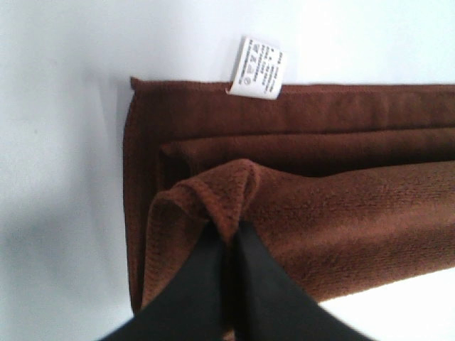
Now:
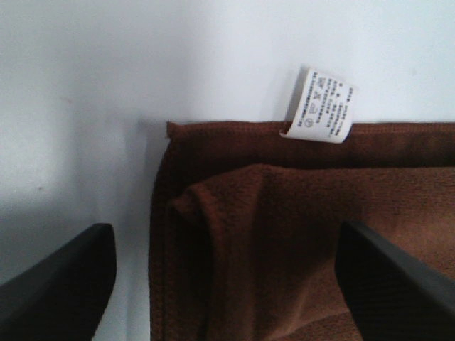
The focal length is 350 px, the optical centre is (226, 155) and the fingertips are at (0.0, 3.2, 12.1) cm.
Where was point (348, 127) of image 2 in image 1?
[279, 85]
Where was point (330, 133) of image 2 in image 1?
[266, 90]
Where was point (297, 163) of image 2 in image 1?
[243, 118]
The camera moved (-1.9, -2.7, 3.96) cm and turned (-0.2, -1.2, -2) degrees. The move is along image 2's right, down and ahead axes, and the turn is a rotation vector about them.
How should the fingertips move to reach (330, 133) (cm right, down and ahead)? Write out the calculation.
Match in image 1: (266, 90)
Lens distortion: small
Without the rotation = (266, 90) rotated by (0.2, 1.2, 2) degrees = (276, 90)
Shift in x = 276 - 330 = -54 px
Pixels from centre = 276 - 226 = 50 px
Depth = (focal length · move right - pixels from centre · move ahead) / shift = (350 · (-1.9) - 50 · 3.96) / (-54) = (-665 - 198) / (-54) = -863 / (-54) = 16.0 cm
Right of the camera = (x - centre x) · depth / focal length = (330 - 226) · 16.0 / 350 = 4.8 cm
Down from the camera = (y - centre y) · depth / focal length = (133 - 155) · 16.0 / 350 = -1.0 cm
From the fingertips = (right, down, depth) - fingertips = (4.8, -1.0, 16.0) - (0.0, 3.2, 12.1) = (4.8, -4.2, 3.9) cm
Between the fingers? no
